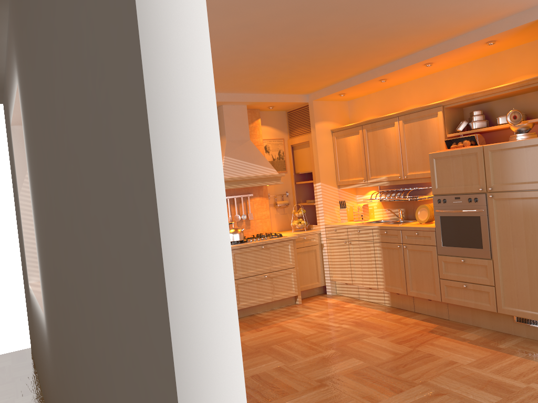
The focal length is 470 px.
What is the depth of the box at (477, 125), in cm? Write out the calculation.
Opposite edges: (469, 126), (488, 123)
True size ~ 19.2 cm
Size in the image = sqrt((488 - 469)**2 + (126 - 123)**2) = 19 px
Distance = focal length * true size / size in the image = 470 * 19.2 / 19 = 474.9 cm
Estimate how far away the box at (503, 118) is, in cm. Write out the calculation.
Opposite edges: (496, 122), (525, 116)
True size ~ 27.5 cm
Size in the image = sqrt((525 - 496)**2 + (122 - 116)**2) = 30 px
Distance = focal length * true size / size in the image = 470 * 27.5 / 30 = 430.8 cm
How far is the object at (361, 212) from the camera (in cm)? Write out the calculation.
Opposite edges: (361, 204), (361, 221)
True size ~ 22.5 cm
Size in the image = 221 - 204 = 17 px
Distance = focal length * true size / size in the image = 470 * 22.5 / 17 = 622.1 cm
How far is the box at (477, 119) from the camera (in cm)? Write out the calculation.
Opposite edges: (468, 119), (485, 117)
True size ~ 16.6 cm
Size in the image = sqrt((485 - 468)**2 + (119 - 117)**2) = 17 px
Distance = focal length * true size / size in the image = 470 * 16.6 / 17 = 458.9 cm
